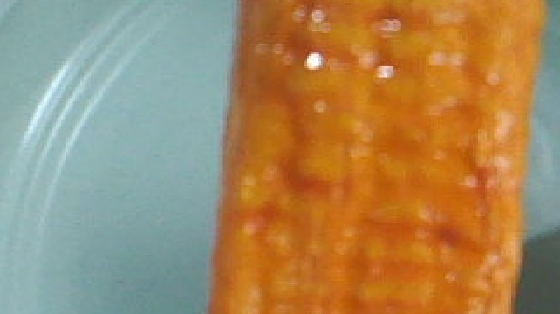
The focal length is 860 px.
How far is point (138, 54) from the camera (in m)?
0.213
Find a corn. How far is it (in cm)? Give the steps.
Location: (393, 2)
Edge pixels: (214, 252), (514, 284)
Apparent size = sqrt((514 - 214)^2 + (284 - 252)^2) = 302 px
Physical size: about 3.3 cm
Distance from the camera = focal length * physical size / apparent size = 860 * 3.3 / 302 = 9.4 cm
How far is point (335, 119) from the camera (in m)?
0.090
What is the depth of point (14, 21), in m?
0.210
